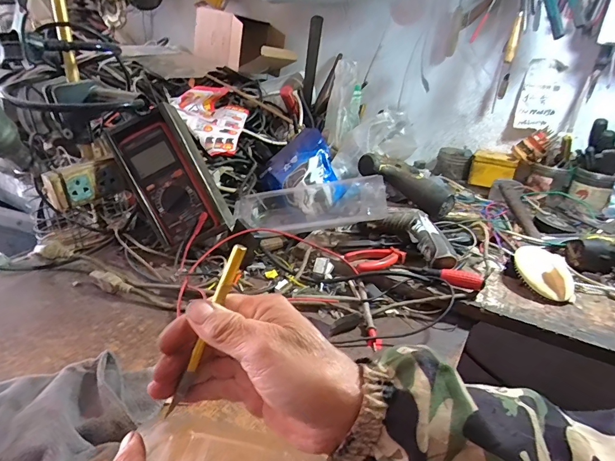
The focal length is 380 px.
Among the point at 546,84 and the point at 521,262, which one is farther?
the point at 546,84

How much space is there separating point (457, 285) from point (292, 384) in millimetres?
393

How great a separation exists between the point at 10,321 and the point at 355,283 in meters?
0.45

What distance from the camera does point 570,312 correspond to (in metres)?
0.52

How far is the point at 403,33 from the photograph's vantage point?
1.00m

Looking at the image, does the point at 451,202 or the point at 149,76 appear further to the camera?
the point at 149,76

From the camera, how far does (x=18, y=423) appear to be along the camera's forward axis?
305 millimetres

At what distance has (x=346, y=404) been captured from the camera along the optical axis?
0.21 metres

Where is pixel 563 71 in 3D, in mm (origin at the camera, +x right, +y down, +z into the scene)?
(715, -444, 1060)

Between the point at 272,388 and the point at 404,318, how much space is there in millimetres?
355

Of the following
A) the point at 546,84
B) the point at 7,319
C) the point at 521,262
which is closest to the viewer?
the point at 7,319

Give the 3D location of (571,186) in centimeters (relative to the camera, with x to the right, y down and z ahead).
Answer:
(63.8, -10.7, 91.5)

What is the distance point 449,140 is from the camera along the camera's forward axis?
3.610 ft

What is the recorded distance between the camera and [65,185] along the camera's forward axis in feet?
1.75

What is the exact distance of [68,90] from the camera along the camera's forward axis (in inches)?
21.78

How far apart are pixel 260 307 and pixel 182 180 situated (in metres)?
0.38

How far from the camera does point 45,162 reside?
567mm

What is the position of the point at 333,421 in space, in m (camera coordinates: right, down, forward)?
(0.015, 0.109, 0.216)

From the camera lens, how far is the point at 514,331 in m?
0.51

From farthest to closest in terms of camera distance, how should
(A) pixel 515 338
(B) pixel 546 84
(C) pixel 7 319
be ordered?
(B) pixel 546 84 > (A) pixel 515 338 > (C) pixel 7 319

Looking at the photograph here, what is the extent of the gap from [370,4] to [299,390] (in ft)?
3.45

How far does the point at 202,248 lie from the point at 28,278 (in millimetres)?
246

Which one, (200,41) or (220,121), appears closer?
(220,121)
